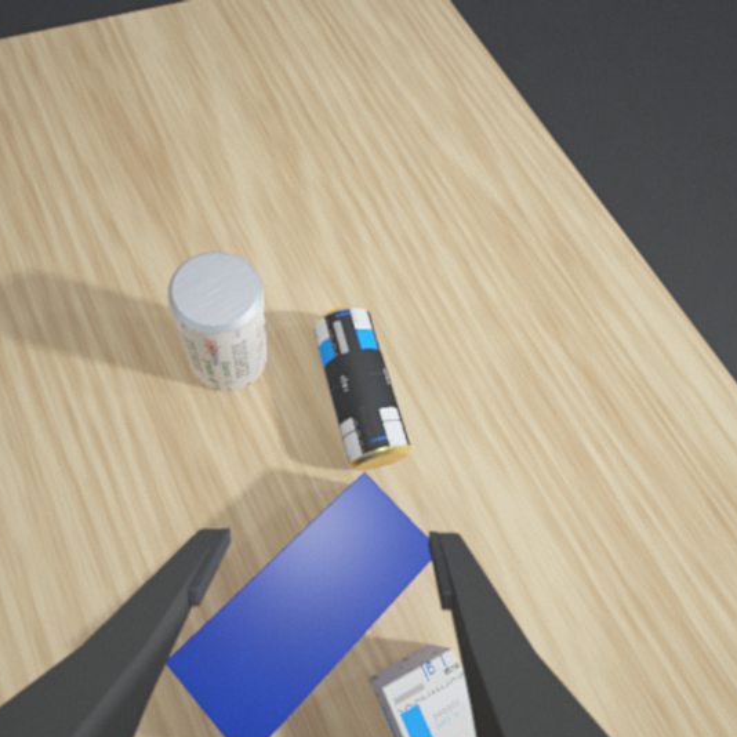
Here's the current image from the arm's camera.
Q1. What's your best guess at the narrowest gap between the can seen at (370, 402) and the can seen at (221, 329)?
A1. 0.04 m.

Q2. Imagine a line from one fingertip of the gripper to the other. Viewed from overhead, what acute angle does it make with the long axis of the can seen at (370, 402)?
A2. 74 deg.

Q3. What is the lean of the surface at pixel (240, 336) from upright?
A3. 0 deg.

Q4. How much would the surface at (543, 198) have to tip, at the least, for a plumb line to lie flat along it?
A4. 90 deg.

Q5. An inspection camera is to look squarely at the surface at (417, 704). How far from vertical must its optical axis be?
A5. 0 deg.

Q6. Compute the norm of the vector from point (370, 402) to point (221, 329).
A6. 0.13 m.

